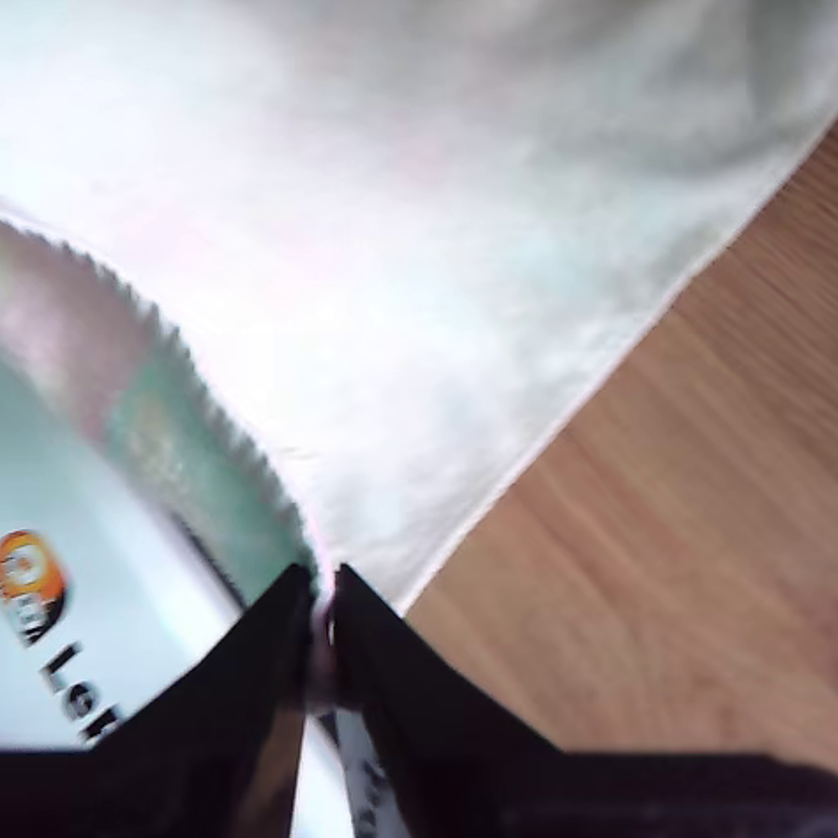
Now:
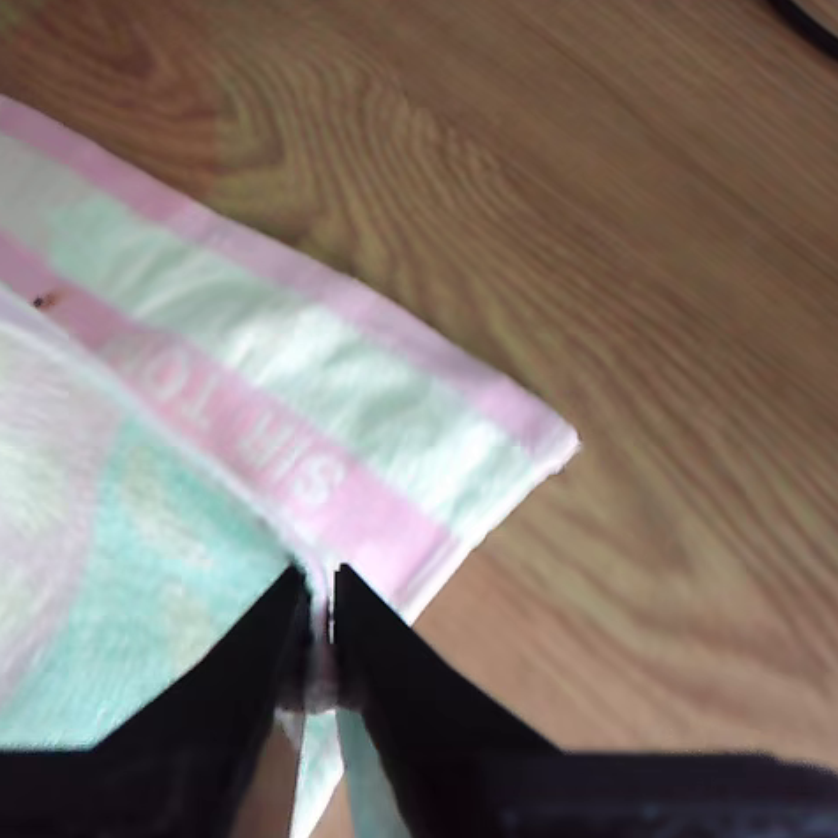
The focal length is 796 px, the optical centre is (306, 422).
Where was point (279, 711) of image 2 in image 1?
on the gripper
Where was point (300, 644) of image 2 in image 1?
on the gripper
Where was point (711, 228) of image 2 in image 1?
out of view
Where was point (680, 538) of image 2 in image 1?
out of view
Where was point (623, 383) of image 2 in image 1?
out of view
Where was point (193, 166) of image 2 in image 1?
out of view
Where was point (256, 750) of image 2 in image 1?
on the gripper
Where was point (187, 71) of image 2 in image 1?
out of view
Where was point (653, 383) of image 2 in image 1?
out of view
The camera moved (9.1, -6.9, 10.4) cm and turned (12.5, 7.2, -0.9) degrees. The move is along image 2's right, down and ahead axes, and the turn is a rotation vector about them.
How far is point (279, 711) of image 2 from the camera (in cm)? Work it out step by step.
Match in image 1: it moves with the camera, so can't triangulate
Depth by eye ≈ 9.4 cm
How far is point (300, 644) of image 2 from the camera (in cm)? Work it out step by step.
Match in image 1: it moves with the camera, so can't triangulate
Depth by eye ≈ 10.9 cm
